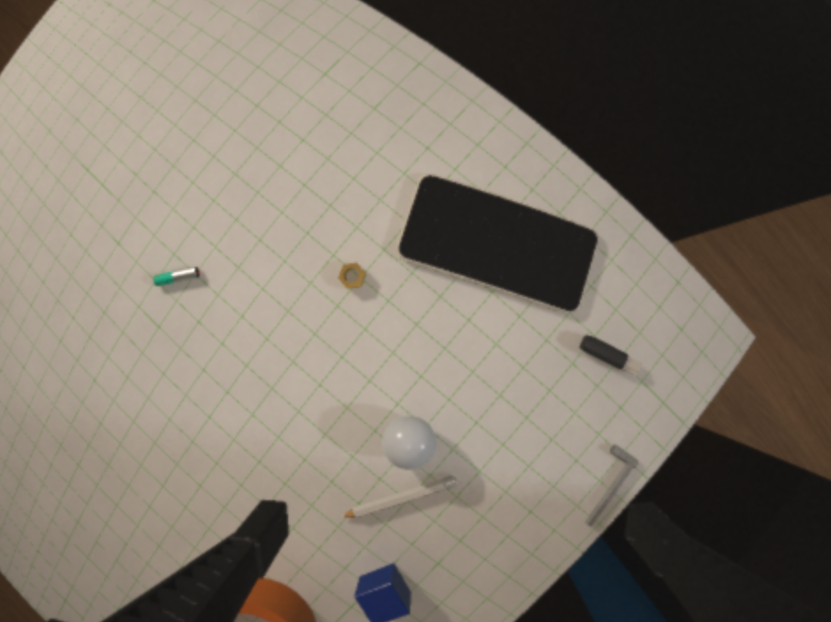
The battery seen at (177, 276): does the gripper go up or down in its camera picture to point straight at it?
Up

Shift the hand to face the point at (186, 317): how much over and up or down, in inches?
8.9 inches to the left, 2.3 inches up

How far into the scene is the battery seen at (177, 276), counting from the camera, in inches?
15.2 inches

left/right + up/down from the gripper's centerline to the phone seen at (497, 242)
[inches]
1.7 inches to the right, 4.5 inches up

